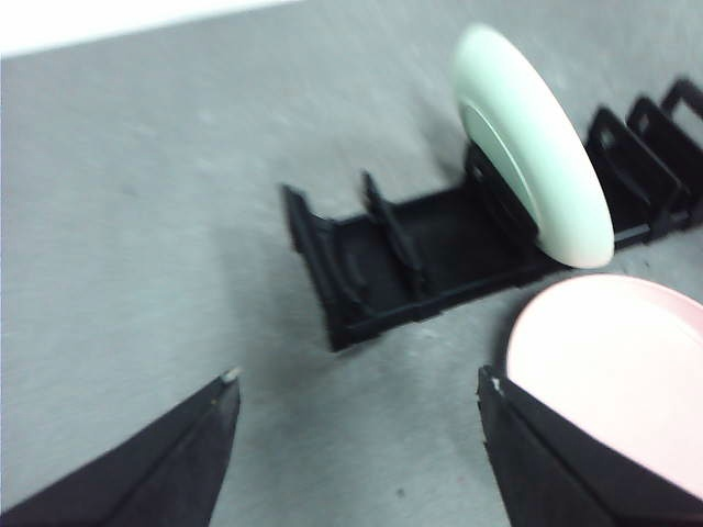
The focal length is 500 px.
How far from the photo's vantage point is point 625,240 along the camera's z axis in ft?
1.456

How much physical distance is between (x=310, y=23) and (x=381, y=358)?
0.480 metres

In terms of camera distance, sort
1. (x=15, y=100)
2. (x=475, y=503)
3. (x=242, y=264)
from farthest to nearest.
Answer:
(x=15, y=100), (x=242, y=264), (x=475, y=503)

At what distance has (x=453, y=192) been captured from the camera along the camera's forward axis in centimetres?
47.2

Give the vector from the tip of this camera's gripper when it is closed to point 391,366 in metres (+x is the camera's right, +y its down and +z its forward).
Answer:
(0.024, 0.052, 0.274)

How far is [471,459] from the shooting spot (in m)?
0.358

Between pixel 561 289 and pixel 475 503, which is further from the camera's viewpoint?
pixel 561 289

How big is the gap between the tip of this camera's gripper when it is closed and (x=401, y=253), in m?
0.260

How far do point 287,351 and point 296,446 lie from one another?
0.245 feet

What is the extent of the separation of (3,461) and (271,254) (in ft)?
0.829

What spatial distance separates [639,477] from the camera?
75 millimetres

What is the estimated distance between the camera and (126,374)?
1.294 ft

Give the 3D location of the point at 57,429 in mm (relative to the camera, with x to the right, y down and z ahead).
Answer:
(-224, 123, 371)

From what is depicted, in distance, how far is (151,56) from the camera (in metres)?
0.623

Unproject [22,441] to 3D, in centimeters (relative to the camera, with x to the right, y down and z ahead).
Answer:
(-24.7, 13.1, 36.6)

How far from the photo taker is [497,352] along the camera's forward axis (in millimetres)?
403

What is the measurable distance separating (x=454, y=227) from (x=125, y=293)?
29.9 centimetres

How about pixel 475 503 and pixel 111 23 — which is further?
pixel 111 23

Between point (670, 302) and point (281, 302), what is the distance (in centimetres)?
32.0

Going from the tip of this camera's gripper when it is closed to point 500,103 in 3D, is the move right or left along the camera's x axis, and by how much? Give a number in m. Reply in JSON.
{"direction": "right", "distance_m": 0.087}

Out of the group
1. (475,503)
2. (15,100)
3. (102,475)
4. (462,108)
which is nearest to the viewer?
(102,475)

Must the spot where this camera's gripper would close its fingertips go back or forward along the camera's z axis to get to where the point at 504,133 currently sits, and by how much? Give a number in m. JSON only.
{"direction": "forward", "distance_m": 0.201}

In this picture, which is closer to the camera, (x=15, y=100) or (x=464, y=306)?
(x=464, y=306)

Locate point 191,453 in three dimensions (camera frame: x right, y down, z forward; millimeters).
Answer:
(-32, 36, 94)

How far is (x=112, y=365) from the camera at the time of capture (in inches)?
15.71

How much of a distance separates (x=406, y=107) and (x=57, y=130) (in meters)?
0.389

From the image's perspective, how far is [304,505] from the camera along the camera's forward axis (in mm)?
342
